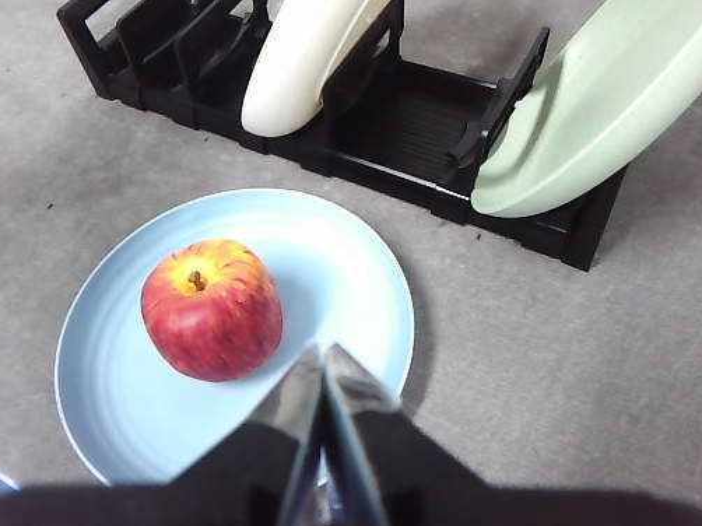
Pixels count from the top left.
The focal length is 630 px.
Prompt: Checking: how far is the spot at pixel (701, 273) from my camera right now?
[A] 7.5 in
[B] 14.6 in
Response: [B] 14.6 in

Prompt: What is the Euclidean distance between the spot at pixel (72, 434) and the spot at pixel (539, 160)?
[A] 3.8 in
[B] 2.1 in
[C] 12.0 in
[D] 6.8 in
Response: [C] 12.0 in

Prompt: What's the range from the camera to the spot at pixel (217, 31)?
[A] 17.9 in
[B] 36.7 in
Response: [A] 17.9 in

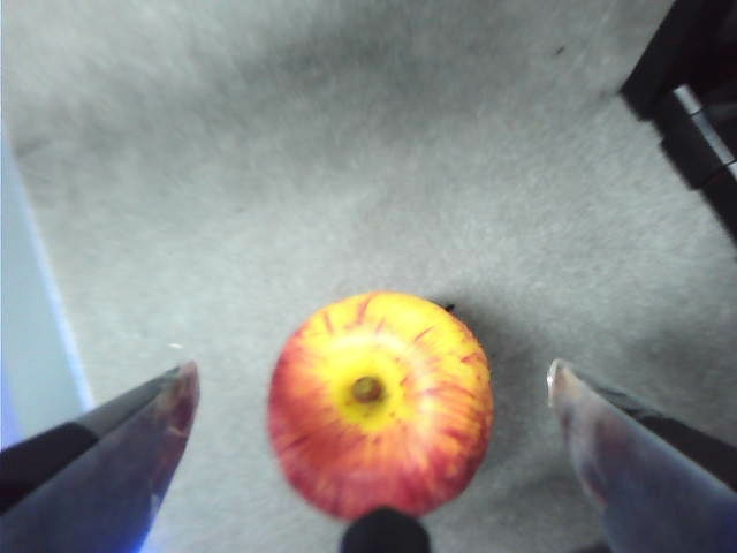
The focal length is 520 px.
Prompt: Checking: how far is the spot at pixel (475, 444) from my camera right now?
[A] 9.2 in
[B] 1.9 in
[C] 5.5 in
[D] 3.3 in
Response: [C] 5.5 in

Prompt: What is the Euclidean distance between the spot at pixel (674, 433) and the spot at pixel (475, 444)?
[A] 1.3 in
[B] 3.6 in
[C] 2.1 in
Response: [C] 2.1 in

Prompt: What's the range from the camera to the spot at pixel (306, 217)?
[A] 4.1 in
[B] 8.8 in
Response: [B] 8.8 in

